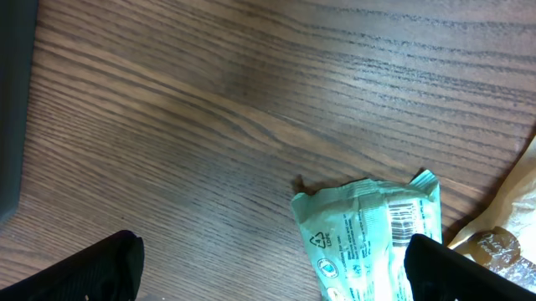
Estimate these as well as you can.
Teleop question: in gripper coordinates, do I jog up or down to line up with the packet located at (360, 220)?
Down.
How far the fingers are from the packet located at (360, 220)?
76 millimetres.
